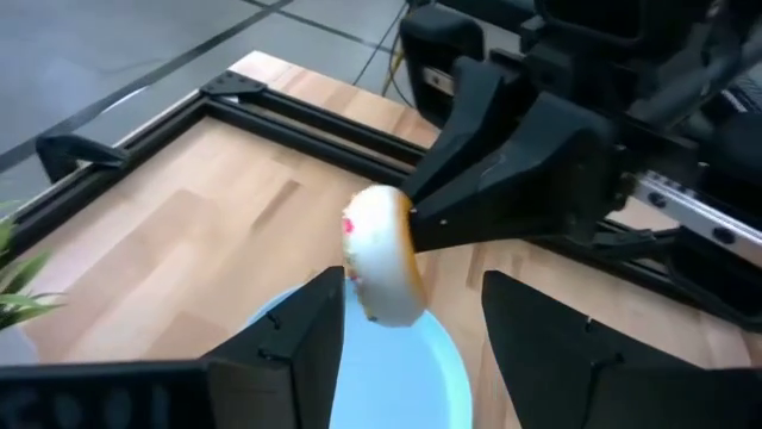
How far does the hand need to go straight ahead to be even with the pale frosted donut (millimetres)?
6 mm.
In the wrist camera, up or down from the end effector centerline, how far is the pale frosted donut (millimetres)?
Up by 7 mm.
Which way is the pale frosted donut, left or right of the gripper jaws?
Left.
